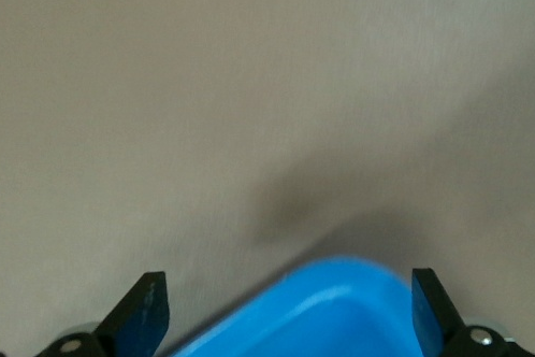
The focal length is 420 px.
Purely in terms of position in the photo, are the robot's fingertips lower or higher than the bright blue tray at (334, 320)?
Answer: In the photo, the robot's fingertips appear higher than the bright blue tray at (334, 320).
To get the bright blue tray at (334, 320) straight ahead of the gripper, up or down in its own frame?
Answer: The gripper should go down.
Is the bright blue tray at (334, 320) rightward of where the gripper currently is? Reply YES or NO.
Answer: YES.
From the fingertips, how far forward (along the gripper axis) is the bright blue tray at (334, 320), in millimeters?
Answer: Around 22 mm to go.
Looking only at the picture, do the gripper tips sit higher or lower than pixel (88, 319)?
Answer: The gripper tips are higher in the picture.
